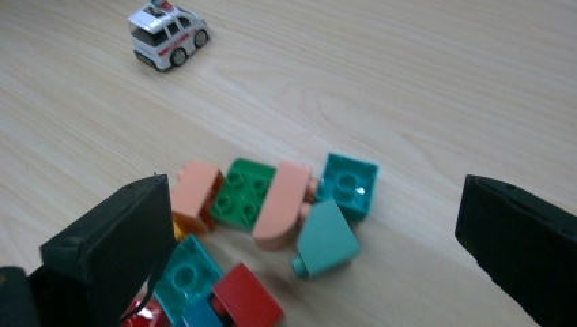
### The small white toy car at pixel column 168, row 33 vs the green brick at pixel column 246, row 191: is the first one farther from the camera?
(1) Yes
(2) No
(1) Yes

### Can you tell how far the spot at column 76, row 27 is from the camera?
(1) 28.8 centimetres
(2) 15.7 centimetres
(1) 28.8 centimetres

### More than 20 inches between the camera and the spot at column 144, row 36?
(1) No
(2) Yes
(1) No

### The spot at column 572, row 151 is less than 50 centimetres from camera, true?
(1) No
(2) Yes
(2) Yes

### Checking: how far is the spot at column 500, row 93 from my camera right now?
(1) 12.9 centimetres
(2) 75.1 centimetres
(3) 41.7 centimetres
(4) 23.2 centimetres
(4) 23.2 centimetres

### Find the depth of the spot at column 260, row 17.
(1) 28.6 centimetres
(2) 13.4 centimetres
(1) 28.6 centimetres

